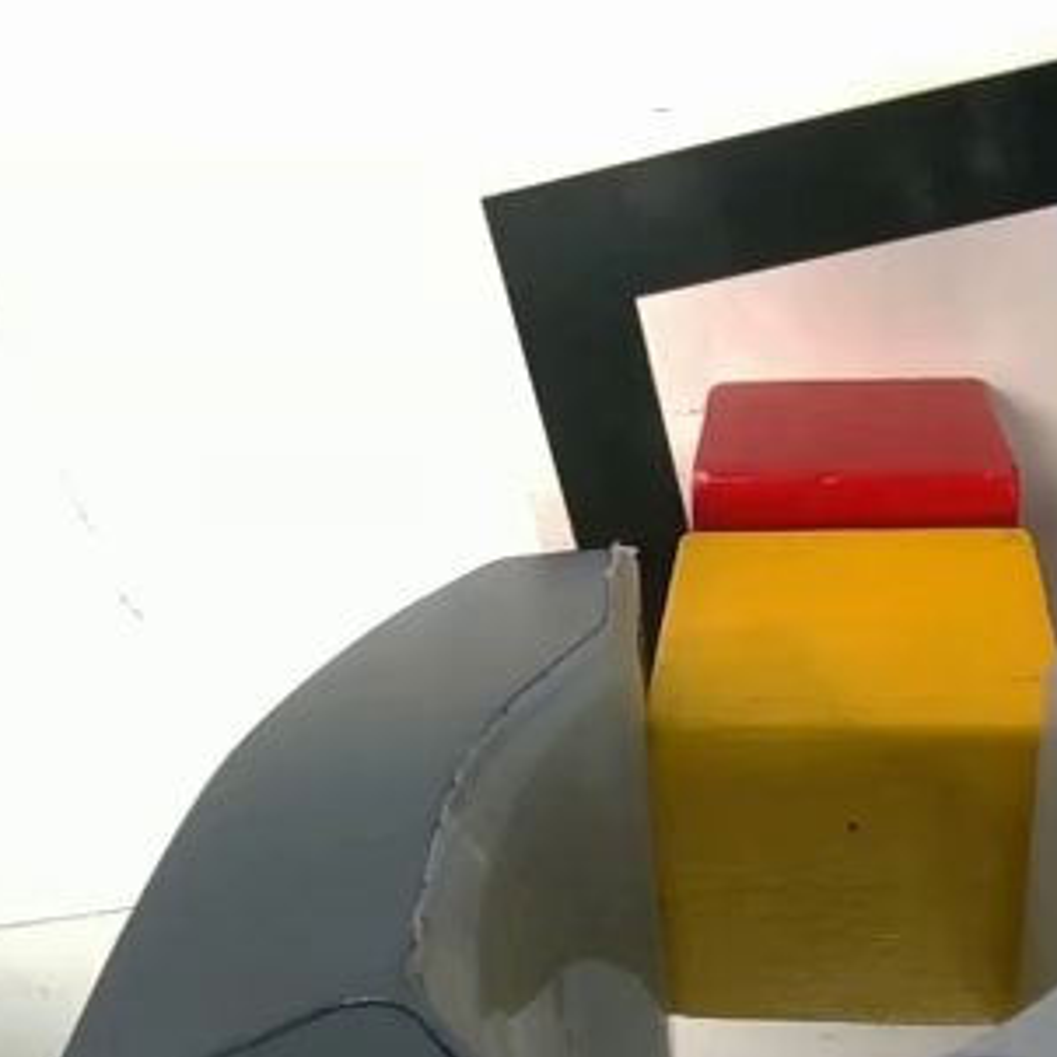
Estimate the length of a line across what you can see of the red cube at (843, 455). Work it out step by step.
Real span ~ 3.9 cm
Endpoints: (698, 455), (1016, 455)
Span in pixels = 1016 - 698 = 318 px
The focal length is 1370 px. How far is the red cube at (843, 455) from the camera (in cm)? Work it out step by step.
Depth = focal length * real span / span in pixels = 1370 * 3.9 / 318 = 16.8 cm
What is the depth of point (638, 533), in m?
0.216
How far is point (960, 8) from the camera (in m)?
0.176
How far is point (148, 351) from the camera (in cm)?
20.8
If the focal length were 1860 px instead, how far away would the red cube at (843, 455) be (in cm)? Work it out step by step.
Depth = focal length * real span / span in pixels = 1860 * 3.9 / 318 = 22.8 cm
